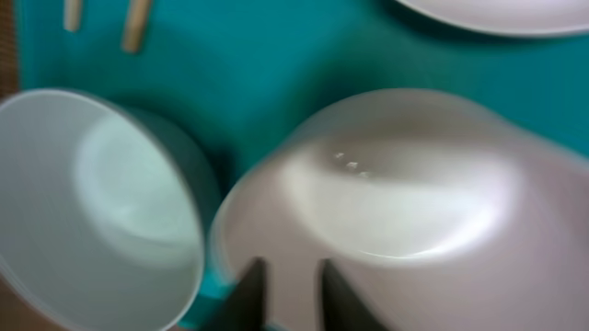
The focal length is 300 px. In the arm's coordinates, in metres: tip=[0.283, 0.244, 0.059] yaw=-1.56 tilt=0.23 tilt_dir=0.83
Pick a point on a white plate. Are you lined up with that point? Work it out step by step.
White plate: pixel (508, 17)
Spot straight below the gripper: (308, 216)
Error right in the image: about 0.071 m
Error up in the image: about 0.082 m
Image right, in the arm's axes = (cos(yaw), sin(yaw)) = (cos(-1.56), sin(-1.56)) = (0.011, -1.000)
Image up, in the arm's axes = (-sin(yaw), cos(yaw)) = (1.000, 0.011)
Move = error right * image right + error up * image up = 0.071 * (0.011, -1.000) + 0.082 * (1.000, 0.011) = (0.083, -0.070) m
Goal = tip + move = (0.283, 0.244) + (0.083, -0.070) = (0.366, 0.174) m
Length of the move = sqrt(0.083^2 + (-0.070)^2) = 0.109 m
Lined up (within 0.02 m)? 0.109 >= 0.02, so no
